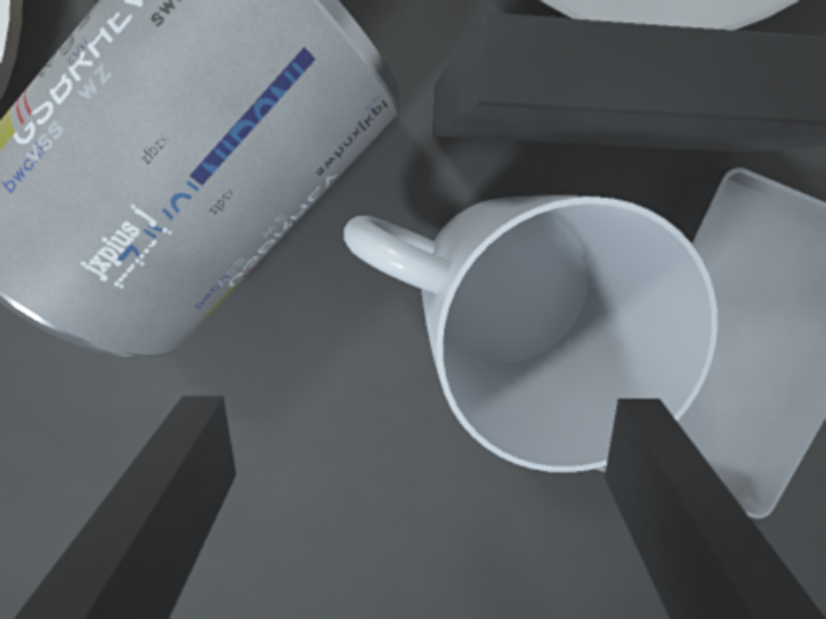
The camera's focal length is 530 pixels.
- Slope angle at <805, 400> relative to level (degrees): 90 degrees
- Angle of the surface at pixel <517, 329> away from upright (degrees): 90 degrees
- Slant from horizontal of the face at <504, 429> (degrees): 89 degrees
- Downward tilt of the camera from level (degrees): 75 degrees
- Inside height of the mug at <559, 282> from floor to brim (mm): 75 mm
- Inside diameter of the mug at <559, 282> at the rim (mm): 70 mm
